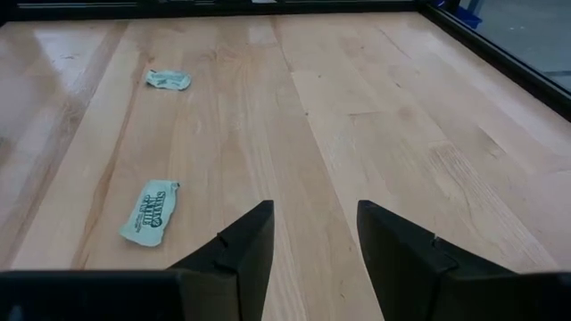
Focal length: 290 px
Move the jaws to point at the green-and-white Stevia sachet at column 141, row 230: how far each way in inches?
Left by 4.6 inches, down by 2.5 inches
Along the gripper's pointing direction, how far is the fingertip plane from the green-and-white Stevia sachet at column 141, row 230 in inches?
3.3 inches
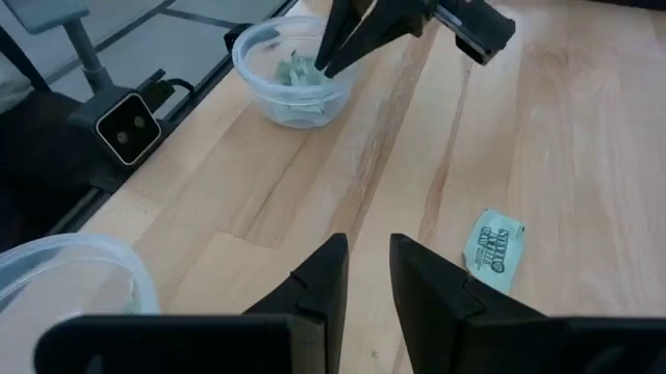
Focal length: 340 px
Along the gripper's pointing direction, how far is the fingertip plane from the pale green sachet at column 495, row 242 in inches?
4.0 inches
